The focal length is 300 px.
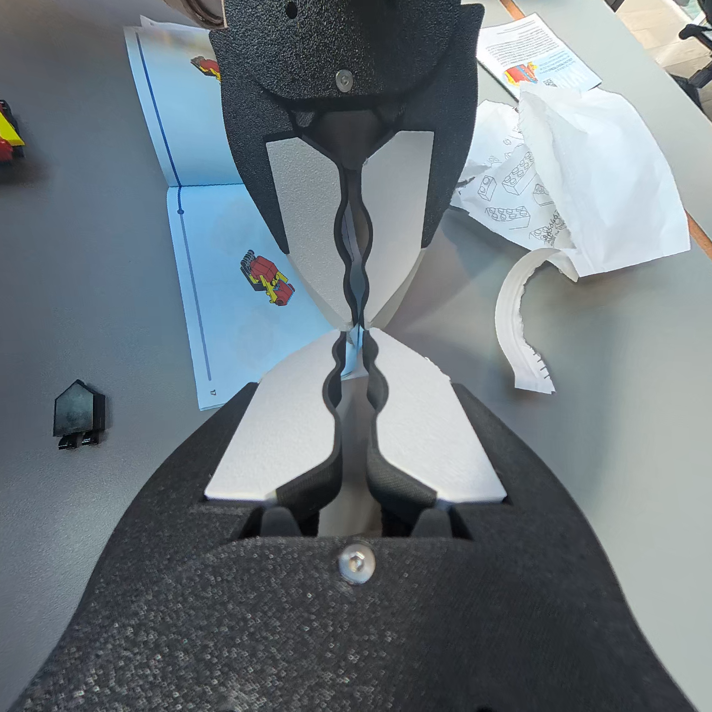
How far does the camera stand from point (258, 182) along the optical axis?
117 millimetres

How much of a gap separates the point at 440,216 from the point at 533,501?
10.4 centimetres

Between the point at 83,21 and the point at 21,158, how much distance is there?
114 millimetres

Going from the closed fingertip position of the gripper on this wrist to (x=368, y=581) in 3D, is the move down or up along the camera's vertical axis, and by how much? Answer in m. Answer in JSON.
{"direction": "down", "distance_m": 0.046}

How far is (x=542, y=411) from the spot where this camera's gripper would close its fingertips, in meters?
0.134

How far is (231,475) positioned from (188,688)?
0.033m

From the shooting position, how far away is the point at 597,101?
205 millimetres

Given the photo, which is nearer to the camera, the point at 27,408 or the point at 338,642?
the point at 338,642

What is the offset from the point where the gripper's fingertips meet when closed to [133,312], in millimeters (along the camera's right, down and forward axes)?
(-112, -12, 8)

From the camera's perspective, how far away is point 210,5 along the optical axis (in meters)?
0.160

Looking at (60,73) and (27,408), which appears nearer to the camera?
(27,408)

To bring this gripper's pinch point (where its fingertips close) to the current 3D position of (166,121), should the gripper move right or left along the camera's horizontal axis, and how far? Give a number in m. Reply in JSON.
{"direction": "left", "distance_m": 0.102}

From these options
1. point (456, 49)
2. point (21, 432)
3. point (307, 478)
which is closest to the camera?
point (307, 478)

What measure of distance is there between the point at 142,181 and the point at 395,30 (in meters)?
0.155

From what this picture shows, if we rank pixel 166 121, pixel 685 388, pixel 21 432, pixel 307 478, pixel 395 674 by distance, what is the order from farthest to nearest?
pixel 685 388, pixel 166 121, pixel 21 432, pixel 307 478, pixel 395 674

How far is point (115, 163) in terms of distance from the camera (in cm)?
17.0

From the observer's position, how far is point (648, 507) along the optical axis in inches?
7.30

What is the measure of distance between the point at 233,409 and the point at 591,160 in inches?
9.85

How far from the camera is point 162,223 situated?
167 mm

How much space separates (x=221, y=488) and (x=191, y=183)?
0.603 ft

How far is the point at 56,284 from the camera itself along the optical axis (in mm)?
146

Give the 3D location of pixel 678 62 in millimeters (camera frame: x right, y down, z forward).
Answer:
(2166, -1974, 2009)

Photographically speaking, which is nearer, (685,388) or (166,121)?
(166,121)

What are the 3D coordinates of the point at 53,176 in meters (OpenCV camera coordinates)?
(-0.162, -0.096, 0.160)

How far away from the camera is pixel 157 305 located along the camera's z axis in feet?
0.507

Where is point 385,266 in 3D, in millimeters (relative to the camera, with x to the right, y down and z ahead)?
(13, -39, 130)

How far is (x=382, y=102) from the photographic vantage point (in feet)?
0.343
